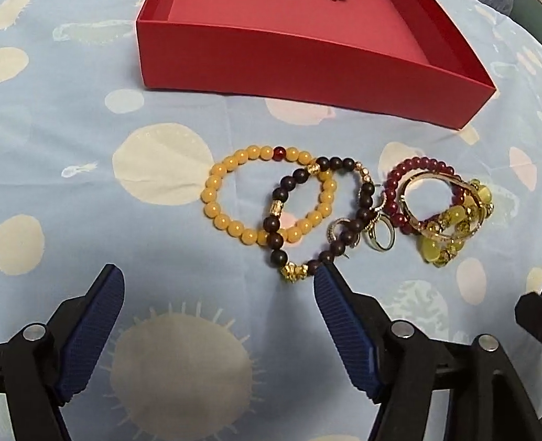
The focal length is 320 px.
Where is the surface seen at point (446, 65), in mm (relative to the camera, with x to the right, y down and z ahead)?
(159, -124, 226)

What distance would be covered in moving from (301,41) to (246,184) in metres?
0.081

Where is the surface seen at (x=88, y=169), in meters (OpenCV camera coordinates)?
(-0.095, -0.025, 0.148)

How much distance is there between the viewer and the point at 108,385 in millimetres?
115

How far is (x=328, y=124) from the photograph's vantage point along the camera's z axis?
0.192 m

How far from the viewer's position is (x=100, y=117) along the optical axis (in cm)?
16.1

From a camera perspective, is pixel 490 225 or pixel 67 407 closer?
pixel 67 407

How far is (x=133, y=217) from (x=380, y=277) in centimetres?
12.8

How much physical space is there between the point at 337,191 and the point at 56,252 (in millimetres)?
149

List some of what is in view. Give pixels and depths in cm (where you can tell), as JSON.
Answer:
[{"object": "tabletop", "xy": [6, 163], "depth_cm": 13.7}, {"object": "gold metal bangle", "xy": [426, 180]}, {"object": "small gold ring", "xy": [381, 238]}, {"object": "shallow red cardboard tray", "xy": [301, 85], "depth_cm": 17.9}, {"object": "translucent yellow-green stone bracelet", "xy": [449, 240]}, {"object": "yellow round-bead bracelet", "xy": [211, 202]}]

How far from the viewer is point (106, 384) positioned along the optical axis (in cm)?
11.5

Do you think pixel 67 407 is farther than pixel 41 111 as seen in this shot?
No

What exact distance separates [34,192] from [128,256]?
0.065 m

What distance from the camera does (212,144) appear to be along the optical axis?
6.67 inches

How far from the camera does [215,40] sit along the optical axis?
5.71 inches

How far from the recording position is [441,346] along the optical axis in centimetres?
8.1

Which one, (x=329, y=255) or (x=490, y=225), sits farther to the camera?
(x=490, y=225)

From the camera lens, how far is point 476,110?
0.650ft
